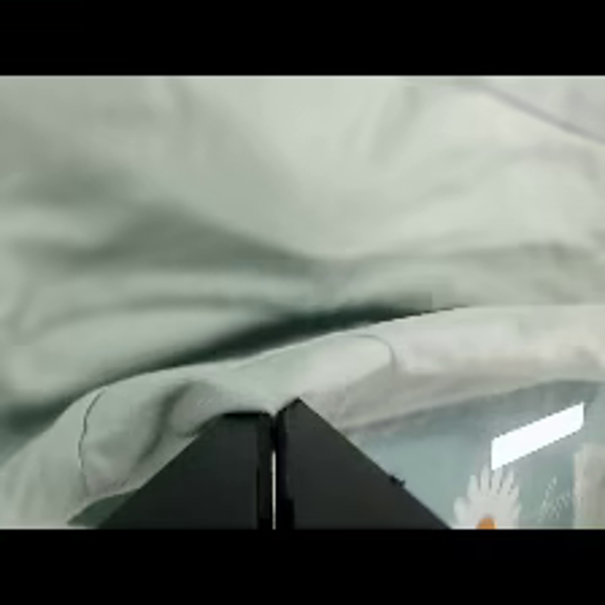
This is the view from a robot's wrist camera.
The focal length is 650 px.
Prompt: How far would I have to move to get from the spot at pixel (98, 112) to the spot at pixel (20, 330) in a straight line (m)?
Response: 0.091 meters

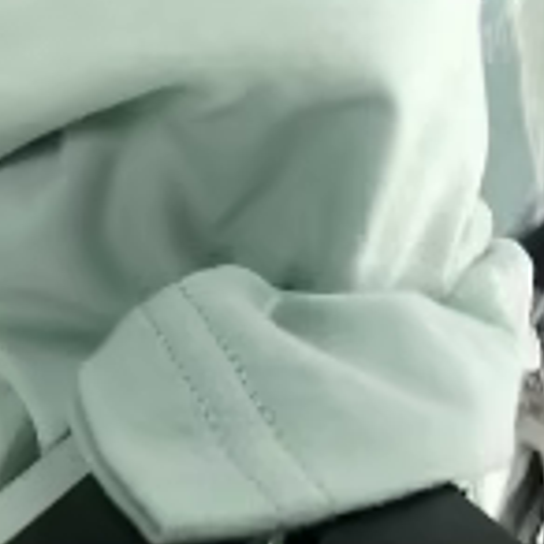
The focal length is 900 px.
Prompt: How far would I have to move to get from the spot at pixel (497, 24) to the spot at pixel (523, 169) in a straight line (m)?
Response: 0.095 meters

